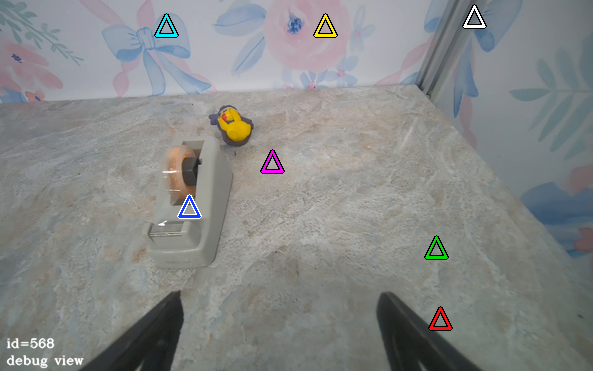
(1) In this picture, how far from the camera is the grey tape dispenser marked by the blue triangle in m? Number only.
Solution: 0.18
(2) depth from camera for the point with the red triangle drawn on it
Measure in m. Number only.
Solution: 0.16
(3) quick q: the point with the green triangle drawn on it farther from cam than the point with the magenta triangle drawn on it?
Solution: no
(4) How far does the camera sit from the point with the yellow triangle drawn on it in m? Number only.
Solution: 0.35
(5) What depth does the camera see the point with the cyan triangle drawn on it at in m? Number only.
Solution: 0.35
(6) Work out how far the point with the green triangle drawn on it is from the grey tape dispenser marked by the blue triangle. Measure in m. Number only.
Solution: 0.23
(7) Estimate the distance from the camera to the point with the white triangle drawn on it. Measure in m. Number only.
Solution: 0.32
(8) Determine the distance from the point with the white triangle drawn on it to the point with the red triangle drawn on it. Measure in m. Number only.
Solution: 0.41
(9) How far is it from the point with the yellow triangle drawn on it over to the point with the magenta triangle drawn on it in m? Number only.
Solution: 0.25
